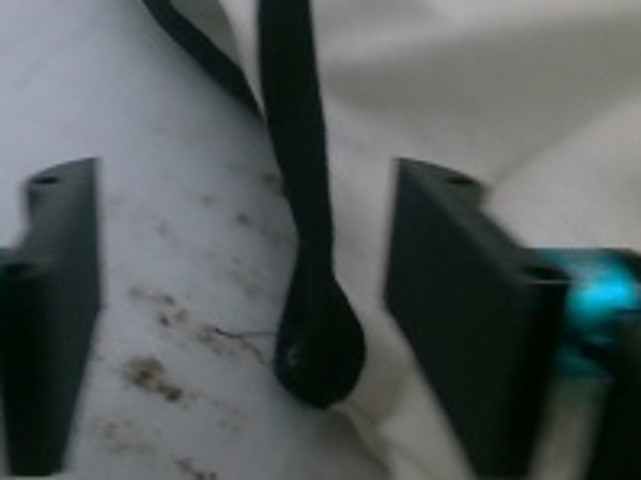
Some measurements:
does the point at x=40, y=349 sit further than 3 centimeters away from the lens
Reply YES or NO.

YES

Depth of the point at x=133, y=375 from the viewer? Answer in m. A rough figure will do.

roughly 0.11 meters

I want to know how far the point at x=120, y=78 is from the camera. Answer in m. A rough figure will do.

roughly 0.15 meters

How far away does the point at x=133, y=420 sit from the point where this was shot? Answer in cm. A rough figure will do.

roughly 11 centimeters

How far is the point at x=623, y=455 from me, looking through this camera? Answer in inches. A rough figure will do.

roughly 3 inches

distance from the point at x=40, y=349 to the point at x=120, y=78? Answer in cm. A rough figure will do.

roughly 9 centimeters

